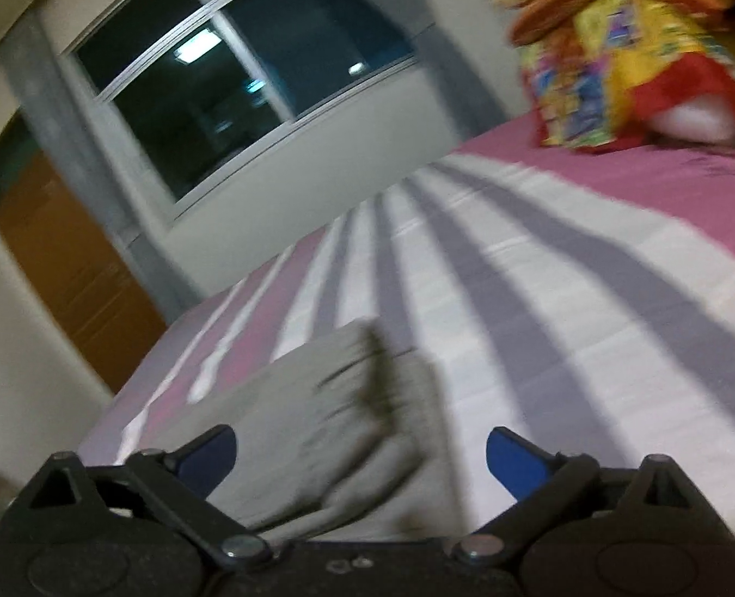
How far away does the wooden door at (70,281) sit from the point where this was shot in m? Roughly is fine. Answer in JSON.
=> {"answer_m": 2.0}
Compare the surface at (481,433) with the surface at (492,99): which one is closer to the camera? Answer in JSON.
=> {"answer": "surface at (481,433)"}
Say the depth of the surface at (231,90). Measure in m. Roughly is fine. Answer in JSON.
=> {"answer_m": 1.8}
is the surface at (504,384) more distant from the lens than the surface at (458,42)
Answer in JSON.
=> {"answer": false}
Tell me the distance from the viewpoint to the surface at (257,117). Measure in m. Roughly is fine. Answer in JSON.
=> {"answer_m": 1.9}
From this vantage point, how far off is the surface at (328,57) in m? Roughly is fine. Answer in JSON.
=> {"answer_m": 1.8}
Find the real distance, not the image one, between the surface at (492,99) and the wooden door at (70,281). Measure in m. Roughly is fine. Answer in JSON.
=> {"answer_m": 2.6}
